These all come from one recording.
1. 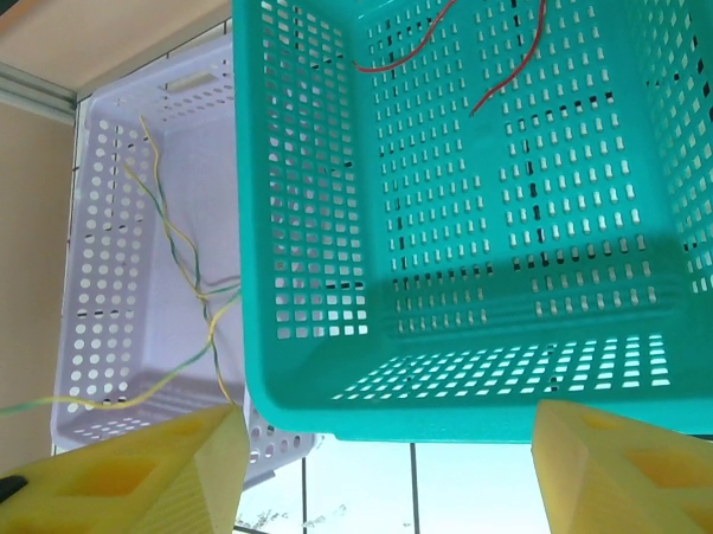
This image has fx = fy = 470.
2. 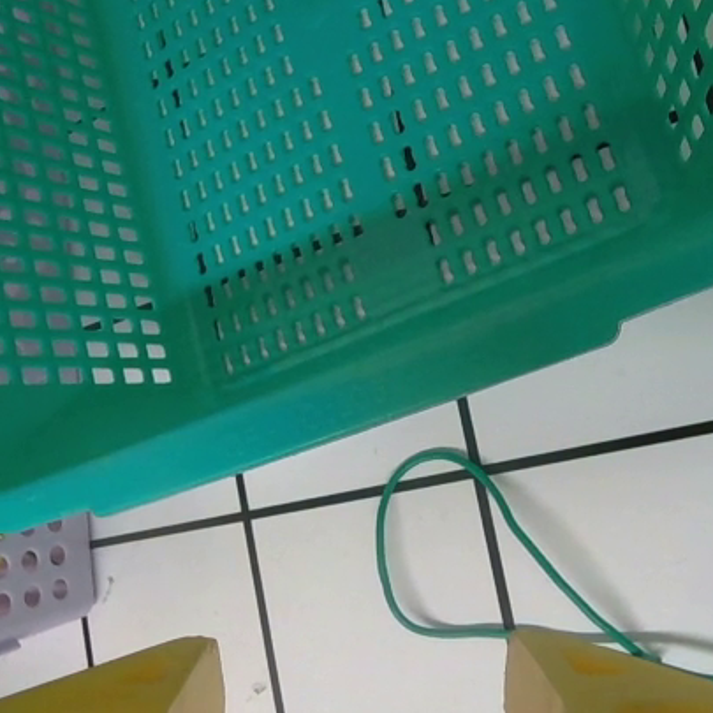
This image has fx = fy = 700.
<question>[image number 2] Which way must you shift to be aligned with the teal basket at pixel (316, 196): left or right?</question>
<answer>Left</answer>
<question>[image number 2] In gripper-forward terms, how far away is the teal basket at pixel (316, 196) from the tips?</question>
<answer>About 21.6 cm</answer>
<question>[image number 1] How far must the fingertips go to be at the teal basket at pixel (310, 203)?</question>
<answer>About 24.6 cm</answer>
